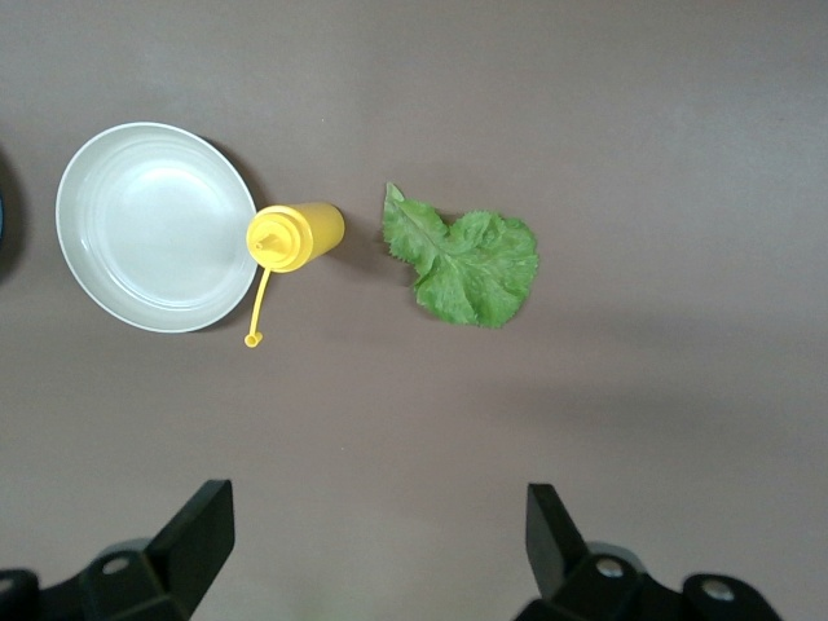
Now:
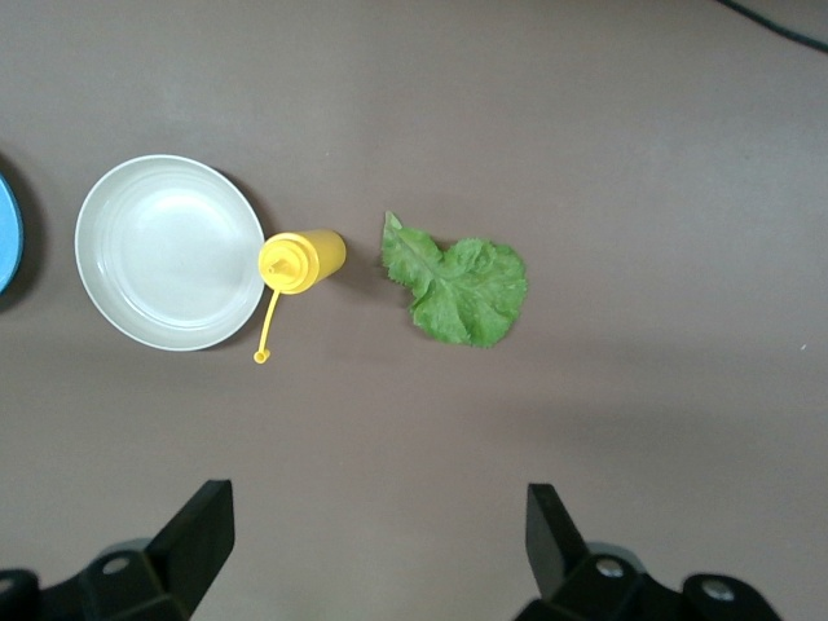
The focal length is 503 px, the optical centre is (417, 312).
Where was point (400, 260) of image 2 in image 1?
[402, 235]
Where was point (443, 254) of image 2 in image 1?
[448, 228]
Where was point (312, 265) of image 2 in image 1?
[305, 241]
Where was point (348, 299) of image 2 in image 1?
[347, 277]
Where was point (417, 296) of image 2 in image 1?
[420, 274]
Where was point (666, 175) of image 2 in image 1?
[692, 140]
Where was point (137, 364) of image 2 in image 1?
[128, 346]
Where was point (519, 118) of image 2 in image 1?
[531, 78]
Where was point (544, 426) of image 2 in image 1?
[554, 410]
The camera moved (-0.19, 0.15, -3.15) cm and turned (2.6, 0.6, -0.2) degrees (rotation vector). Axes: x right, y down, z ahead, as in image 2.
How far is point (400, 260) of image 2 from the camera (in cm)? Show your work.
Match in image 1: (402, 235)
Lens distortion: small
With the camera's turn undone = (402, 235) rotated by (-2.6, -0.6, 0.2) degrees = (397, 258)
Disparity in x = 397 − 400 = -3 px, too small to triangulate
Depth ≈ 51.0 cm
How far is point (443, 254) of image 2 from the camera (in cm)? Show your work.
Match in image 1: (448, 228)
Lens distortion: small
With the camera's turn undone = (448, 228) rotated by (-2.6, -0.6, 0.2) degrees = (443, 251)
Disparity in y = 251 − 254 = -3 px, too small to triangulate
Depth ≈ 50.3 cm
